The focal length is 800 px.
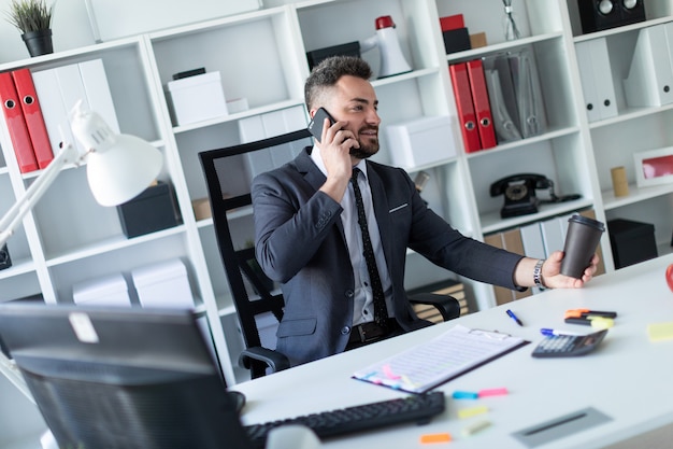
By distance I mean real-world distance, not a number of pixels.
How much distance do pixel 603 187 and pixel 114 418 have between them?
11.8 ft

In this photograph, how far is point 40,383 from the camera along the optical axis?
116 centimetres

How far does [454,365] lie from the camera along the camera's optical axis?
1.58 metres

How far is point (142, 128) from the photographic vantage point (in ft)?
11.8

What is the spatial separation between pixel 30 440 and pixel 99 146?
2.57 metres

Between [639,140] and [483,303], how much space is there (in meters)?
1.36

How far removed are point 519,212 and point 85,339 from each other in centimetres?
301

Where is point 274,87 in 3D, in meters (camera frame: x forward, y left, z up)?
(3.72, 0.29, 0.64)

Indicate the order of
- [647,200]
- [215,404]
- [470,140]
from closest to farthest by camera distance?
[215,404], [470,140], [647,200]

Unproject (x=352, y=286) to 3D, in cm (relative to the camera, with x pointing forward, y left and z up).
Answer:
(227, -4, -18)

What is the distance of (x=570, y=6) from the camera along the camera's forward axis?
404 cm

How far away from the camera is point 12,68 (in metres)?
3.23

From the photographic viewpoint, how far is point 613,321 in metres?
1.68

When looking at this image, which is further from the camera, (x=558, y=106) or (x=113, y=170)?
(x=558, y=106)

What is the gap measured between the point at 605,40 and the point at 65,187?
2.71 meters

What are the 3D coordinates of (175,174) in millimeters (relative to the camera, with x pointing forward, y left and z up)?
(3332, 671, 206)

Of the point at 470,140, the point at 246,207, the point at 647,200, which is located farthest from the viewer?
the point at 647,200

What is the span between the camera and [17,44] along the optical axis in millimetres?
3414

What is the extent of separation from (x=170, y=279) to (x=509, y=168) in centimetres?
180

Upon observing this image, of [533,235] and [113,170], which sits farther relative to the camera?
[533,235]

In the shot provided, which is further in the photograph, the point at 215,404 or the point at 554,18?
the point at 554,18

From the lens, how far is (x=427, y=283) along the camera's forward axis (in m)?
3.97

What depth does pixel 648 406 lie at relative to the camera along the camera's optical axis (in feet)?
4.12
